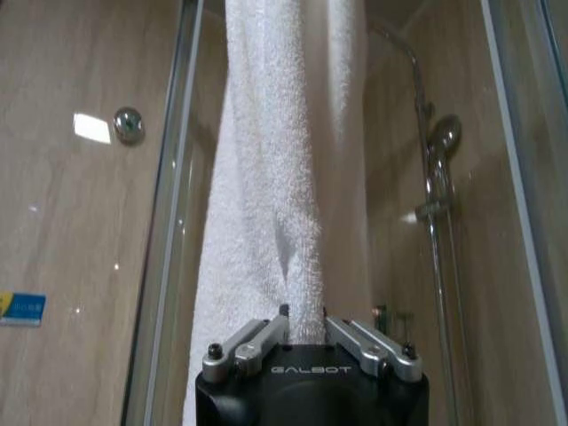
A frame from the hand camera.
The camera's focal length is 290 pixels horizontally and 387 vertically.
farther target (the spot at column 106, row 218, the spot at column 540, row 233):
the spot at column 106, row 218
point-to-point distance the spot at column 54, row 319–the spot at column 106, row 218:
23.9 centimetres
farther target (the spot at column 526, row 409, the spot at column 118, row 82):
the spot at column 118, row 82
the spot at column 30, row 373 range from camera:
72.1 centimetres
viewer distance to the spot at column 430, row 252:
91.2 centimetres
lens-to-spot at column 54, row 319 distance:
76.2 centimetres
